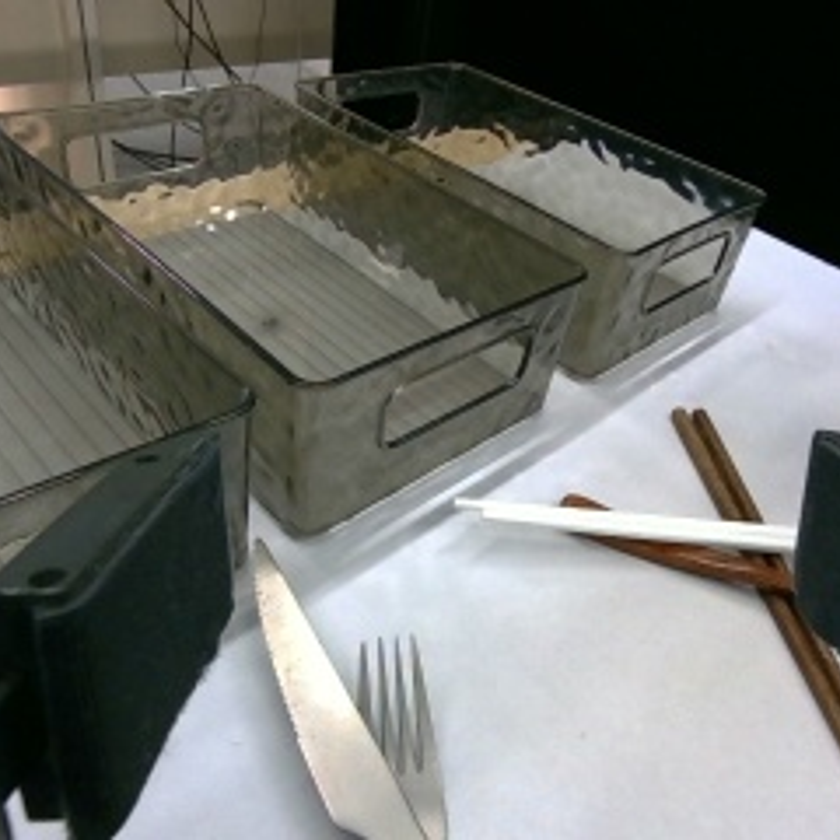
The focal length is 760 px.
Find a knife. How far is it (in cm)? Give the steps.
Position in the image: (358, 792)
Edge pixels: (293, 713), (346, 686)
Span in pixels = √((346 − 293)² + (713 − 686)²) = 59 px
Real span ≈ 1.7 cm
Distance = focal length × real span ÷ span in pixels = 760 × 1.7 ÷ 59 = 21.9 cm
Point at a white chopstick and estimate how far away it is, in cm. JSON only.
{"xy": [607, 523], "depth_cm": 30.7}
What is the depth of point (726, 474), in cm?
35.4
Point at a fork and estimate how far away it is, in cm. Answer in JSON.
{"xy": [400, 726], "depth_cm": 23.8}
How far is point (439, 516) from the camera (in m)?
0.31
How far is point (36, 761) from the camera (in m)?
0.07
